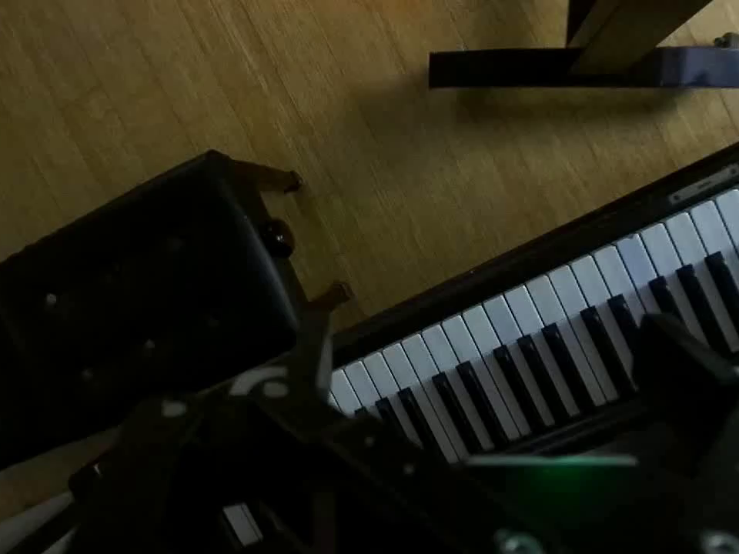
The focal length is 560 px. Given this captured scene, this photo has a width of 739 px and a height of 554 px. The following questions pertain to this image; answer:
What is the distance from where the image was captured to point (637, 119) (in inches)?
47.69

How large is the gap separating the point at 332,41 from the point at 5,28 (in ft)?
2.890

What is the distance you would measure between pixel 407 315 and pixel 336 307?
756mm

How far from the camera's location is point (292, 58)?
1341mm

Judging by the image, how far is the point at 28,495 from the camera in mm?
1553

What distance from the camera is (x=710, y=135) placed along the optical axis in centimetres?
118.9

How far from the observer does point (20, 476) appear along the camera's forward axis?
154.9 centimetres

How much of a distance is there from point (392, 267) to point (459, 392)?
774 mm

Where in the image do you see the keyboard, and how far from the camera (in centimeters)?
[548,297], 56.3 centimeters

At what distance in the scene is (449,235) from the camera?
131.7cm

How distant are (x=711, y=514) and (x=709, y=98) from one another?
135.4 cm

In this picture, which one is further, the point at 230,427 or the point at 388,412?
the point at 388,412

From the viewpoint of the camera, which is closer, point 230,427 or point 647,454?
point 230,427

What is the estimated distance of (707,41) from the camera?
45.89 inches

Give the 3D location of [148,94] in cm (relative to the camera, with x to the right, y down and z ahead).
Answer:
(-55.5, -46.1, 142.9)

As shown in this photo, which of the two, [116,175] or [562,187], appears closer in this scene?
[562,187]

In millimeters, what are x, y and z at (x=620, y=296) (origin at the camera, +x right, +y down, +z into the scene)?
(245, 19, 551)

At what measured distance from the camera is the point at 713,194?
0.526 metres
